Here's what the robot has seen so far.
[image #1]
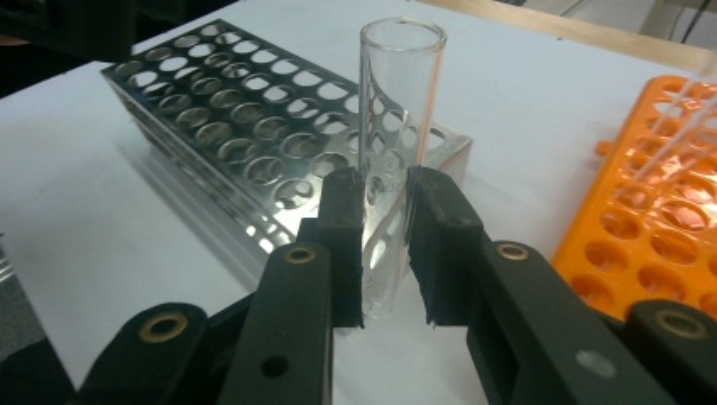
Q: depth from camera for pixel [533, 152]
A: Roughly 28.1cm from the viewpoint.
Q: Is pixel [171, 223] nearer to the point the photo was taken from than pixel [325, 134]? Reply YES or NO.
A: NO.
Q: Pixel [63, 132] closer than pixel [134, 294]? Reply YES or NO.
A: NO.
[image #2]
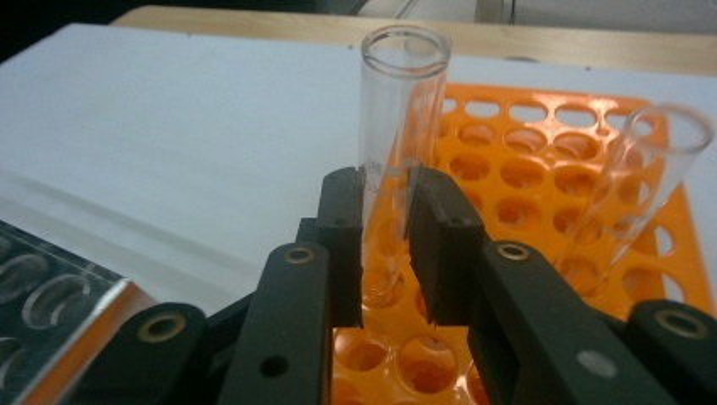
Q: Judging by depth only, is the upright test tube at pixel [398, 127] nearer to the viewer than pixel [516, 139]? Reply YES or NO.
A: YES.
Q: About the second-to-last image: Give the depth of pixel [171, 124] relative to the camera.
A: 21.5cm, roughly.
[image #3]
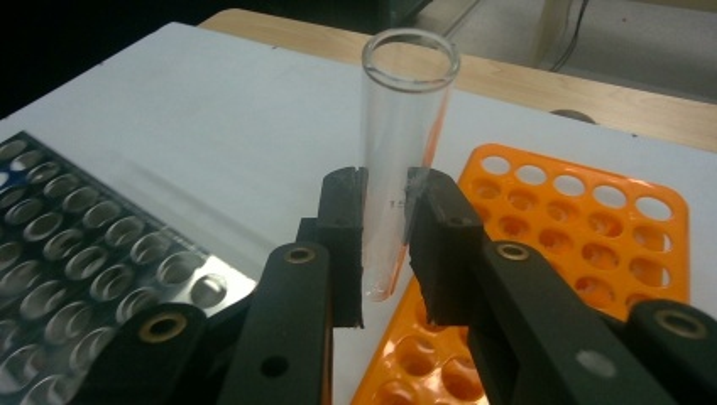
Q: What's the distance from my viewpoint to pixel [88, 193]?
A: 22.2cm or so.
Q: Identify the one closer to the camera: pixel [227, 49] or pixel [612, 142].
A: Pixel [612, 142] is nearer the lens.
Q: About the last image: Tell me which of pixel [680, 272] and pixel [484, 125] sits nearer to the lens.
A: The closer one is pixel [680, 272].
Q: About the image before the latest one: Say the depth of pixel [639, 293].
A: Close to 12.5cm.
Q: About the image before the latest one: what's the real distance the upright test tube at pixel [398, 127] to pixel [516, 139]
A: About 12.4cm apart.
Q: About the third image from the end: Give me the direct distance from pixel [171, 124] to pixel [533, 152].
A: 25.3cm
